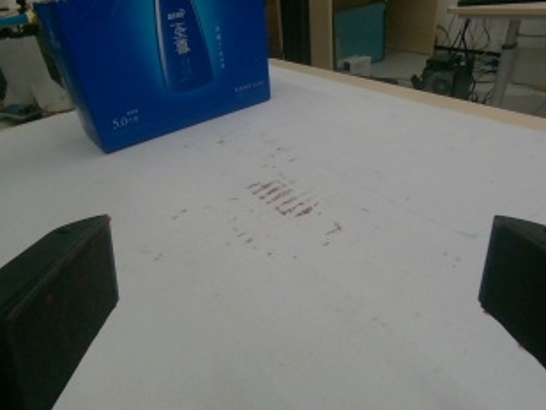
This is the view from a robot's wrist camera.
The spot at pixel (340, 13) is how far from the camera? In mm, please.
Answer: 2561 mm, roughly.
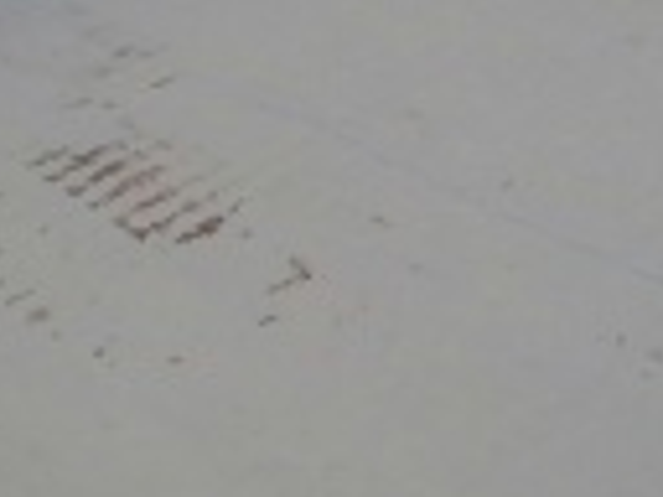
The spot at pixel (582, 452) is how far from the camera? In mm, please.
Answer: 228 mm, roughly.
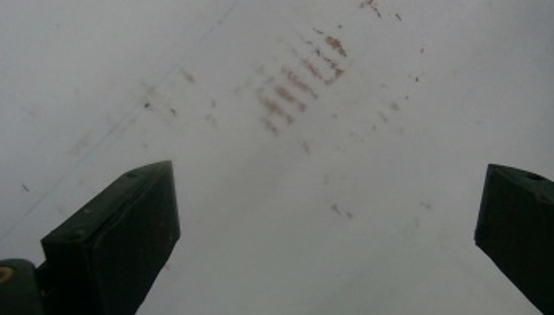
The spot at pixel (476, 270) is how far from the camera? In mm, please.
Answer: 250 mm, roughly.
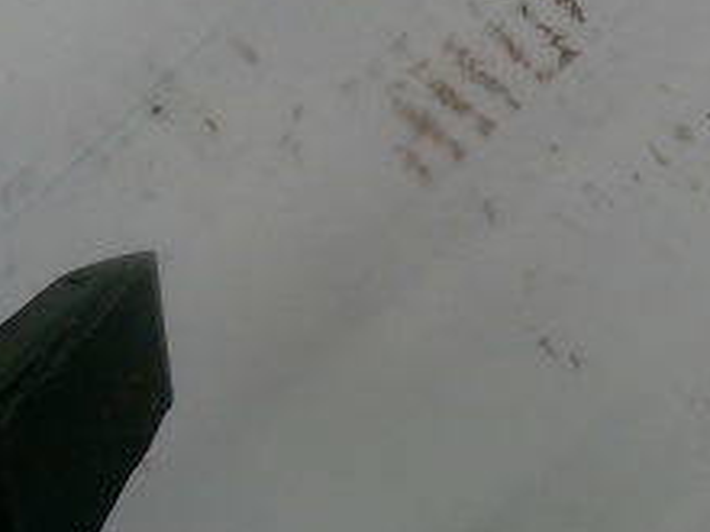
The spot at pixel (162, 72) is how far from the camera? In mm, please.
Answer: 211 mm, roughly.
